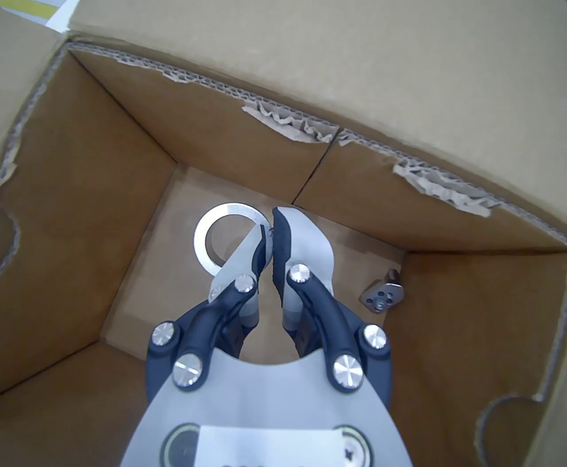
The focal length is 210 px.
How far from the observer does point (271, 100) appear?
0.09 metres

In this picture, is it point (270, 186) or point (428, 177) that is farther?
point (270, 186)

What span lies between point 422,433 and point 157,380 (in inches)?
7.76

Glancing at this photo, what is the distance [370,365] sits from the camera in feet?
0.20

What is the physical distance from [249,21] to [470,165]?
0.374ft

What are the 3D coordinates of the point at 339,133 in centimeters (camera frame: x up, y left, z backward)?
(4.2, -3.1, -9.6)

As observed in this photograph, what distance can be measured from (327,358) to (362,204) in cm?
12.6

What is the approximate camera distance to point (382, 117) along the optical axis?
0.281ft

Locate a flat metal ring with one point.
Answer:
(201, 239)

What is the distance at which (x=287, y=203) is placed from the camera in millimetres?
245

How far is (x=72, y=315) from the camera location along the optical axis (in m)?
0.17

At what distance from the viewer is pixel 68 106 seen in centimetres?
10.8

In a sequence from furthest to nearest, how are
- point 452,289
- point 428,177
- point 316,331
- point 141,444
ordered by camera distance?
point 452,289, point 428,177, point 316,331, point 141,444

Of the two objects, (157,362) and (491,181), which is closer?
(157,362)

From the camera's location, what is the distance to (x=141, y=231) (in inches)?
8.90

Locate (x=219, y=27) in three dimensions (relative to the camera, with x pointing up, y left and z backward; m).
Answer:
(0.085, 0.023, -0.086)

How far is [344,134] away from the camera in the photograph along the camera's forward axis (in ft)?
0.31

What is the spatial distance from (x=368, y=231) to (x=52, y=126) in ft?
0.86

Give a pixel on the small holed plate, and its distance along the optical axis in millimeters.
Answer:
(382,299), 218 millimeters
